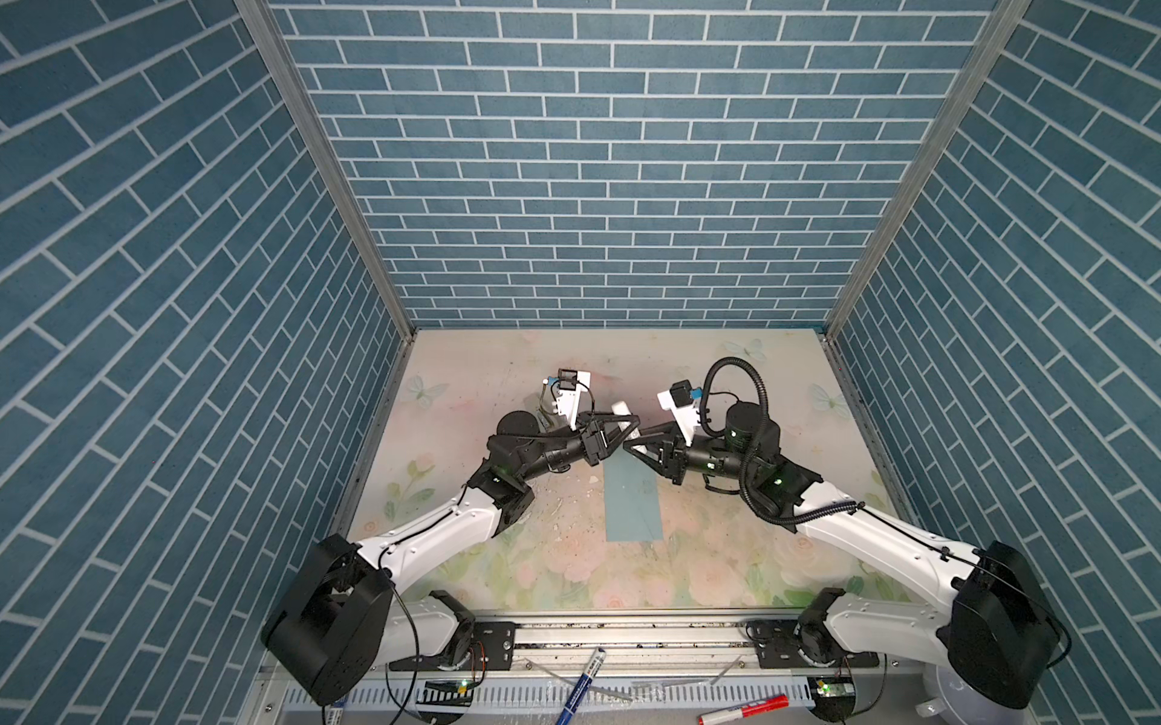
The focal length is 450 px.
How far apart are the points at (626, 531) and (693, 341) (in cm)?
56.5
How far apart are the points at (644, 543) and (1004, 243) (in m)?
0.815
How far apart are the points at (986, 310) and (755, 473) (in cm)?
54.4
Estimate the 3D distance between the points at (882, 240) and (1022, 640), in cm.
87.1
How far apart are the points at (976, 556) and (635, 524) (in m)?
0.560
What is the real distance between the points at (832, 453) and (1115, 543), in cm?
45.0
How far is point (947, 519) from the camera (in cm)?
86.4
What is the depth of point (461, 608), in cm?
67.5
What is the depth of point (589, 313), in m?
1.241
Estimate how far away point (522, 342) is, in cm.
122.6
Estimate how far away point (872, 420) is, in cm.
111.1
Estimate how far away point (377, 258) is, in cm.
107.9
